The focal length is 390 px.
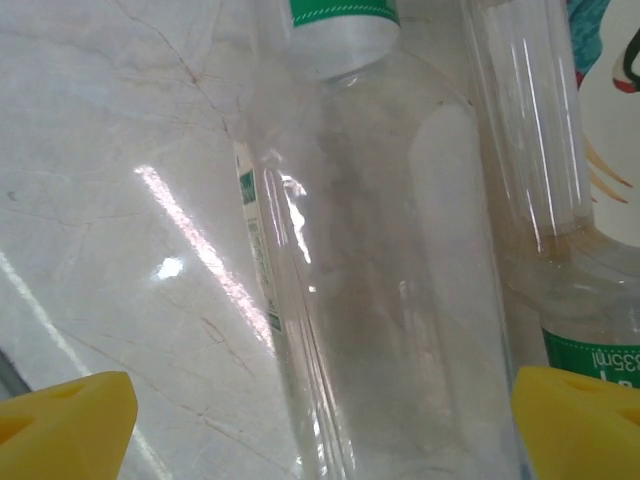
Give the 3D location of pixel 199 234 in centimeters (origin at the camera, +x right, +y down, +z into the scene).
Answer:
(-4.7, -0.3, 15.8)

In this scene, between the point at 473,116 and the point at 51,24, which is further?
the point at 51,24

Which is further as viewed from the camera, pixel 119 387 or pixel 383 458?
pixel 383 458

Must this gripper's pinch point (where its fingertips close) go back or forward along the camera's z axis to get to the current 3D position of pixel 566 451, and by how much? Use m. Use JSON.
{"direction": "back", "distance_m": 0.017}

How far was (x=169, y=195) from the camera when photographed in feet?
0.519

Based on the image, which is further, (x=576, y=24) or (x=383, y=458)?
(x=383, y=458)

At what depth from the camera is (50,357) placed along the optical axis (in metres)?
0.176

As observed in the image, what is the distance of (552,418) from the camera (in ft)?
0.260

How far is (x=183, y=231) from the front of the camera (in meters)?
0.159

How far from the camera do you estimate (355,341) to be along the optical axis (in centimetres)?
15.2

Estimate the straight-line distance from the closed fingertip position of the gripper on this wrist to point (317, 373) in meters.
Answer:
0.066

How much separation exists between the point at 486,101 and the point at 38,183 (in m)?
0.182

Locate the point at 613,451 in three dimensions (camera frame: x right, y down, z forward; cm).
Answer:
(4.9, 3.4, 6.4)

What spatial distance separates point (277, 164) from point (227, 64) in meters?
0.042

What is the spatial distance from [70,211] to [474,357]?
0.174 metres

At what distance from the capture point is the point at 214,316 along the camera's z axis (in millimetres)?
161

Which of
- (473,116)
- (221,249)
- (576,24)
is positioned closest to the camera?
(576,24)

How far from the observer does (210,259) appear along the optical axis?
0.158m

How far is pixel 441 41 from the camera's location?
0.135 m

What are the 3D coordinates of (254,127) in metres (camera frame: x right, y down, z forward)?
(-0.023, -0.043, 0.149)

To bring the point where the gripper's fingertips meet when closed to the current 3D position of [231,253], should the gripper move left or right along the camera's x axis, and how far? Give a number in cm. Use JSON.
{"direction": "left", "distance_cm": 3.5}

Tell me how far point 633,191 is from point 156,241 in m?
0.154

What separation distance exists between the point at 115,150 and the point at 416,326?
0.456 ft

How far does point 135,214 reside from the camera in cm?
16.1

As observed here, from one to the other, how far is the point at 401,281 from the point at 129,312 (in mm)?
114

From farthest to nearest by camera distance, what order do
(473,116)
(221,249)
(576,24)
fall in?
(221,249)
(473,116)
(576,24)

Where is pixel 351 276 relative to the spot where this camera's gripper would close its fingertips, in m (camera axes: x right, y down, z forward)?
(0.012, -0.022, 0.057)
